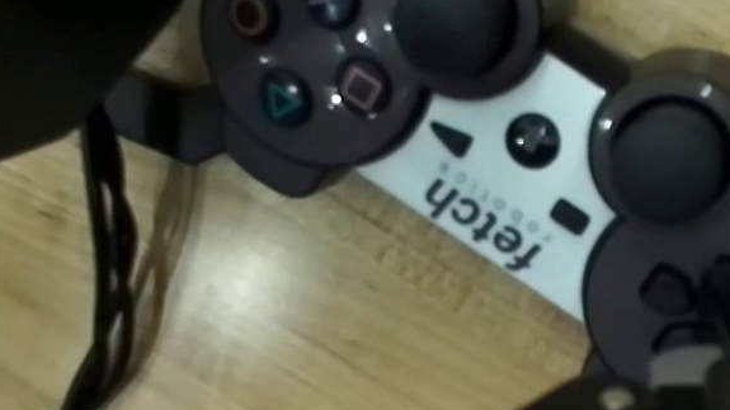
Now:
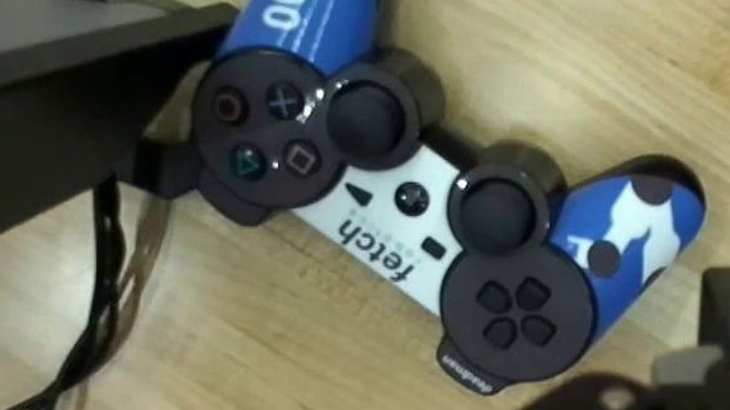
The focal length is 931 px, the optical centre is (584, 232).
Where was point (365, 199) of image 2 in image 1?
[461, 146]
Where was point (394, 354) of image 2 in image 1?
[512, 367]
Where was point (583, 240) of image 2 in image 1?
out of view
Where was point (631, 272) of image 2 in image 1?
out of view
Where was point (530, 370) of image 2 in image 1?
hidden
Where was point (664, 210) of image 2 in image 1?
out of view
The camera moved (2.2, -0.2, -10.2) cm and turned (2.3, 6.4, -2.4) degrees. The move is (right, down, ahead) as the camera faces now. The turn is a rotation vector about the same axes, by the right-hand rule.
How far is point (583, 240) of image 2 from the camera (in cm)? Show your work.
Match in image 1: out of view, so can't triangulate
Estimated depth ~ 27.3 cm
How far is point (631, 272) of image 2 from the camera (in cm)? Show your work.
Match in image 1: out of view, so can't triangulate
Estimated depth ~ 27.9 cm
